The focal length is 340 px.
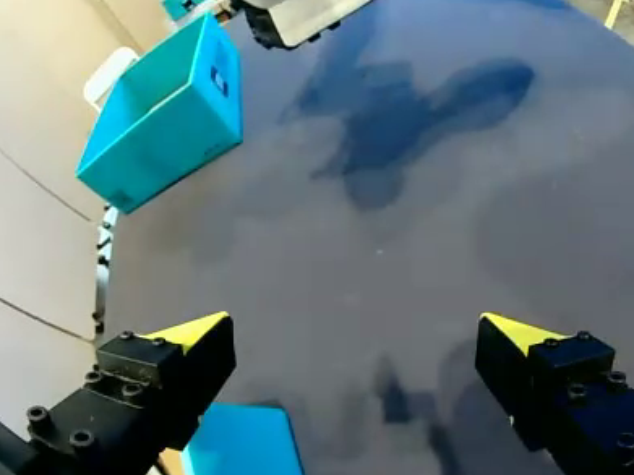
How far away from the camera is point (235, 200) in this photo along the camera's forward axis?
0.485m

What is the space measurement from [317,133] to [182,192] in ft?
0.847

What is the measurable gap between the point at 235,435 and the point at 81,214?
7.342ft

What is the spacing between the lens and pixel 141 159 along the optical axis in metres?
0.519

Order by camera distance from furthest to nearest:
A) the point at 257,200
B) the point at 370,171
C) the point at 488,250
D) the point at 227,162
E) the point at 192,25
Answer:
1. the point at 192,25
2. the point at 227,162
3. the point at 257,200
4. the point at 370,171
5. the point at 488,250

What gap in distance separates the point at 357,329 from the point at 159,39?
293.2 cm

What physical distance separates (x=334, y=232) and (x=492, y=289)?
182 mm

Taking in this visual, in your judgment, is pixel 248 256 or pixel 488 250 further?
pixel 248 256

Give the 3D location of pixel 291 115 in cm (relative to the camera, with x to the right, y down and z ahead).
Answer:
(-4.4, -19.1, 52.1)

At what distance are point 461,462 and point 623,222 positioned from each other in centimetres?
27.3

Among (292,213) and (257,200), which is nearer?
(292,213)

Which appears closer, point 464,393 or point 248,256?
point 464,393

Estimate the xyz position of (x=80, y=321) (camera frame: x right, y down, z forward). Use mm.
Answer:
(-1329, 516, 1549)

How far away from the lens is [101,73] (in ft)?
5.633

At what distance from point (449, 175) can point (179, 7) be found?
187.8 cm

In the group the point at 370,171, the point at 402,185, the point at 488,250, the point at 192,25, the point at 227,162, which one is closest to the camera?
the point at 488,250

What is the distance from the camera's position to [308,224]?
0.408 metres

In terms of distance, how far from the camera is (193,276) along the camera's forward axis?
455 mm

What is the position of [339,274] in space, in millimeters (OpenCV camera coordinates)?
(23, 40, 362)

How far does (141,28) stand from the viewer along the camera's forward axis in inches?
85.18

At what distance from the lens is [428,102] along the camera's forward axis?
413 millimetres

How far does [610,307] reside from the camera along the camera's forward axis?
0.219 m

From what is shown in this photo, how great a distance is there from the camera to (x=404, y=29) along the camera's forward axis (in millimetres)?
513
